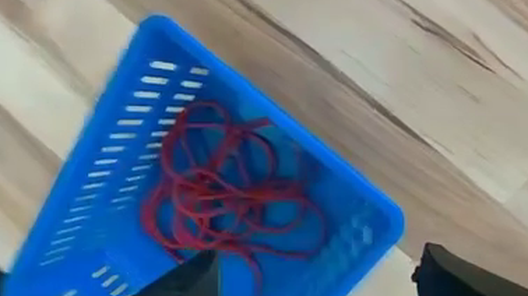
Question for the scene: gripper goes 66 mm ahead in its facing direction — is the blue basket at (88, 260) still beyond it? True or false? true
quick check: the blue basket left or right of the tool tip left
